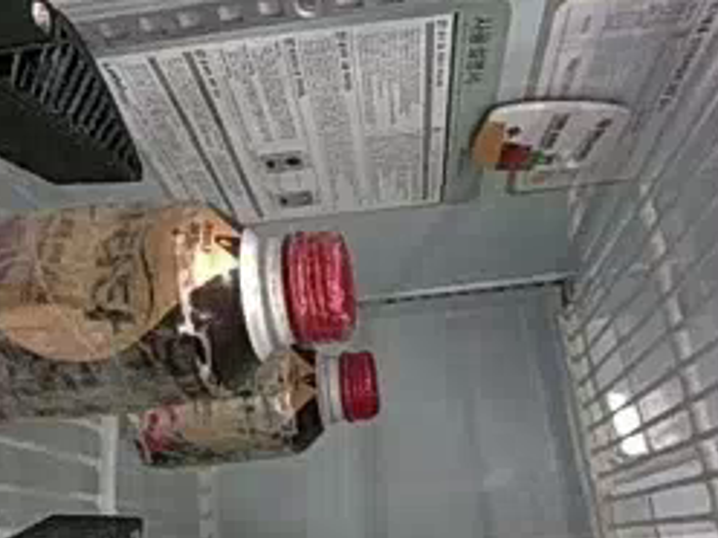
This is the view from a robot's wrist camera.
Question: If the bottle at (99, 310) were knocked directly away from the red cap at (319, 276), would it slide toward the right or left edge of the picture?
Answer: left

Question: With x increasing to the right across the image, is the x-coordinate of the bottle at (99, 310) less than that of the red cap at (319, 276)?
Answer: yes

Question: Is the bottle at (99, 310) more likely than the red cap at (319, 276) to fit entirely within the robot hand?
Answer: no

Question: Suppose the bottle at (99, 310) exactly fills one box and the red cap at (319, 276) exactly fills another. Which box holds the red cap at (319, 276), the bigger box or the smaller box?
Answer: the smaller box

